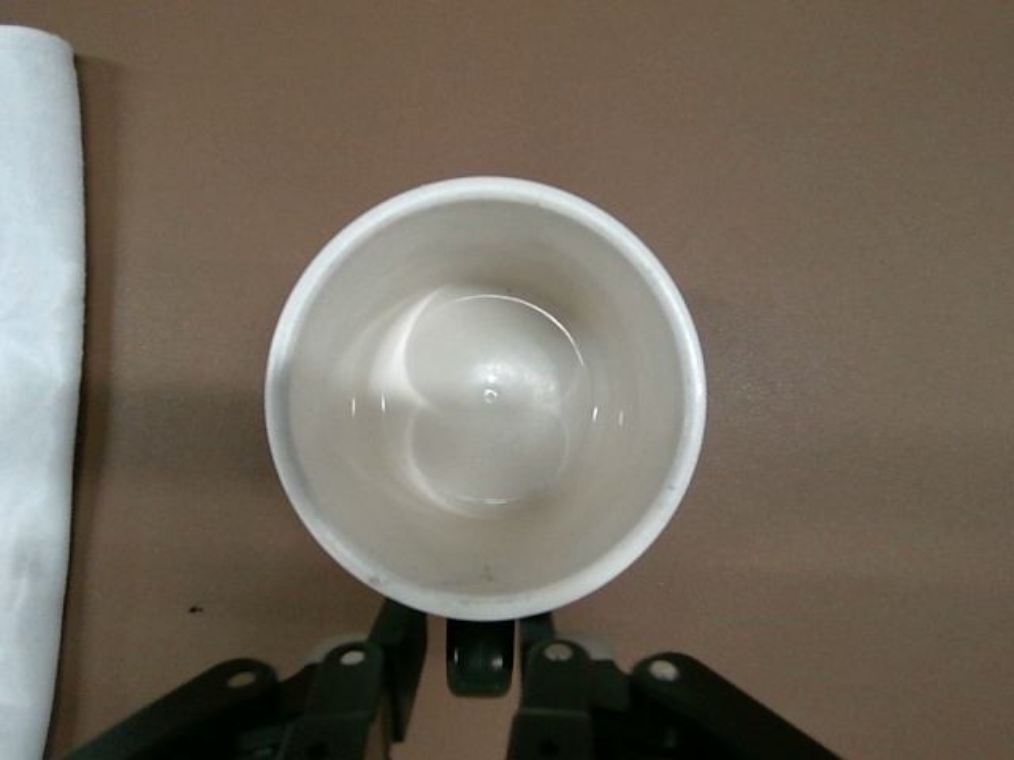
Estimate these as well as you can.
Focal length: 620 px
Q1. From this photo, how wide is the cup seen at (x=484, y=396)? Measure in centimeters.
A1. approx. 9.2 cm

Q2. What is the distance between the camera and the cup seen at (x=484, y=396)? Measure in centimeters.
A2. approx. 19.7 cm

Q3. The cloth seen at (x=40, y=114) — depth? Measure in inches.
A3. approx. 8.4 in

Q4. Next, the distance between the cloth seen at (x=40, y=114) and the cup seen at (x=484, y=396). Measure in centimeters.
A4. approx. 18.6 cm

